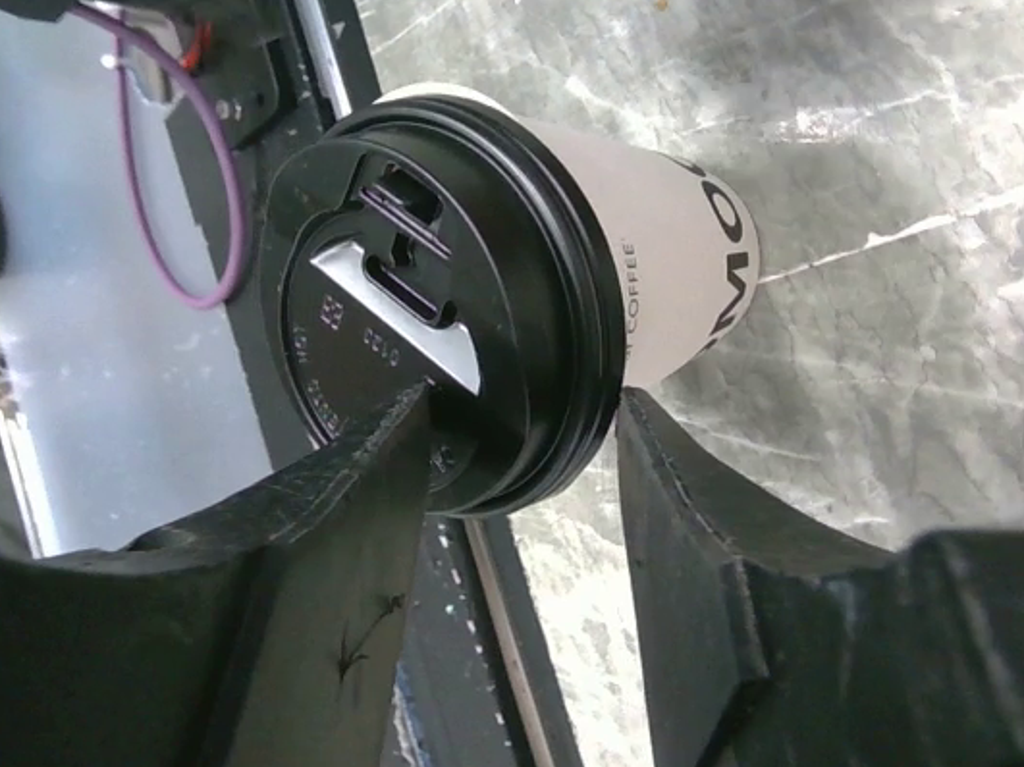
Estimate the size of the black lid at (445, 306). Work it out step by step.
Actual span ≈ 8.6 cm
Edges: (365, 110), (526, 504)
Span in the image = sqrt((526 - 365)^2 + (504 - 110)^2) = 426 px
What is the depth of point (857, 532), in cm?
22.4
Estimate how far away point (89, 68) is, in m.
0.482
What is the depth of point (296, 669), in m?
0.075
